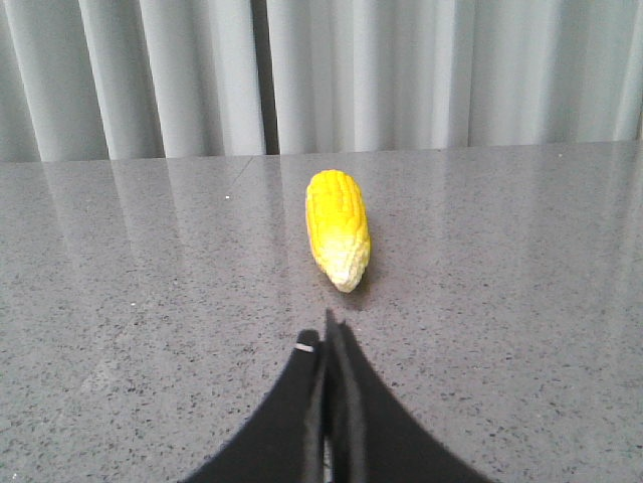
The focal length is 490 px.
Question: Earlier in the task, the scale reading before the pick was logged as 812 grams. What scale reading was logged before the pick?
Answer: The scale reading logged before the pick was 812 grams.

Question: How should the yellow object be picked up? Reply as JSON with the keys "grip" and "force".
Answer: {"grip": "across its narrow middle, from both sides", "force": "gentle"}

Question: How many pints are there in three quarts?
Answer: Six pints

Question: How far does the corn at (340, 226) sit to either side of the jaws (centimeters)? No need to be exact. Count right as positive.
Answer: 1

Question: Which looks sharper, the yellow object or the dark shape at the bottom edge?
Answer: The yellow object

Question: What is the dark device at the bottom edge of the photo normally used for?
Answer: It is normally used for gripping and picking up objects.

